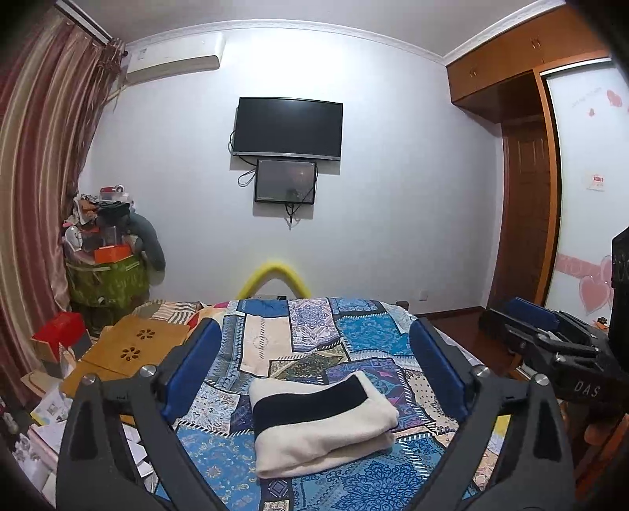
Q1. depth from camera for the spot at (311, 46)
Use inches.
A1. 55.2 in

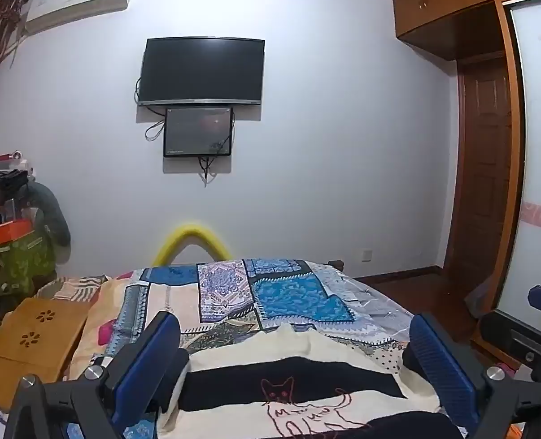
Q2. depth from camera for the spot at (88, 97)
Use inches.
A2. 52.6 in

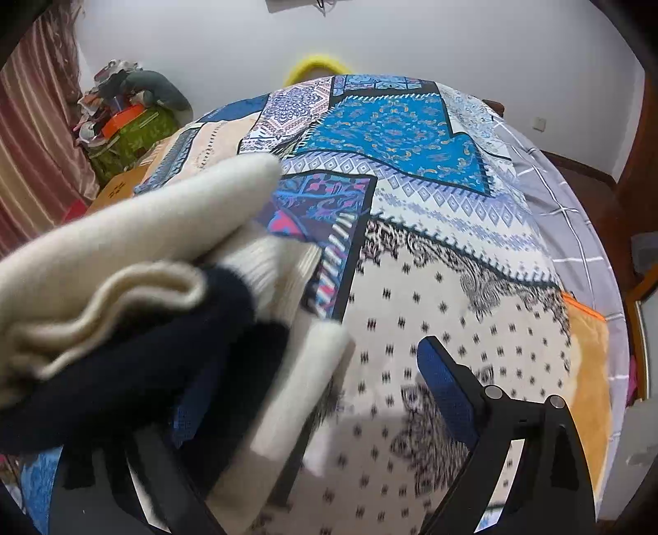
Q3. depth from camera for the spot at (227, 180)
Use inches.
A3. 4.0 in

